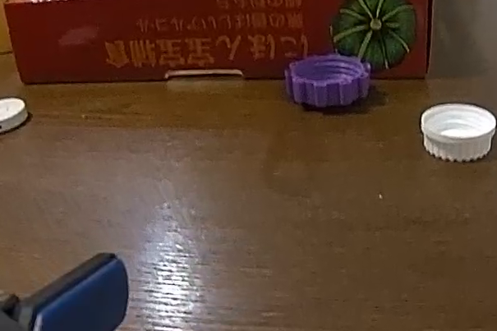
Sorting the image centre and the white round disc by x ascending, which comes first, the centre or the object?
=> The object
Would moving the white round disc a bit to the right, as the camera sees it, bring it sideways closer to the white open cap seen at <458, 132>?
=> Yes
